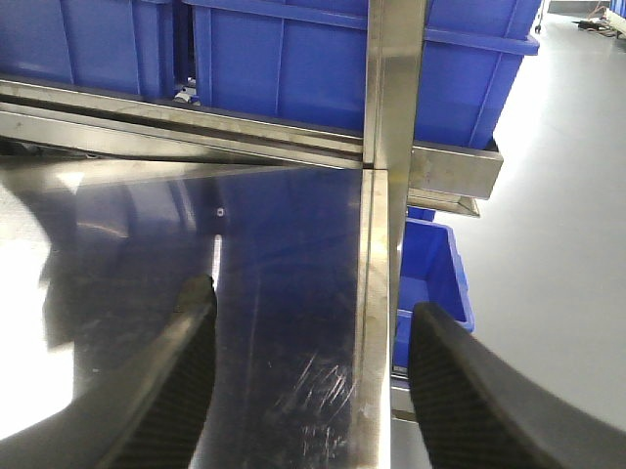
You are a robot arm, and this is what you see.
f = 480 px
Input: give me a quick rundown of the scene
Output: A metal frame runs across the view with blue bins along the top and another blue bin low down behind the upright. A large dark shiny panel fills the middle left, and plain grey floor shows on the right. Two black gripper fingers reach in from the bottom.
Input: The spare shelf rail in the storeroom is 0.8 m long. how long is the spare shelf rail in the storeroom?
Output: 0.8 m
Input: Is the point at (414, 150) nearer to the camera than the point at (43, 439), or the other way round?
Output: the point at (43, 439)
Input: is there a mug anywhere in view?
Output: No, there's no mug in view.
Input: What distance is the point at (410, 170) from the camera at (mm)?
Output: approx. 655 mm
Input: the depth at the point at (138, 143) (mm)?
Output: approx. 701 mm
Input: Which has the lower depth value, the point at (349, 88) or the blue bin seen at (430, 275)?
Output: the point at (349, 88)
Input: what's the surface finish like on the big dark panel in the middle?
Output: smooth and glossy, with bright reflections
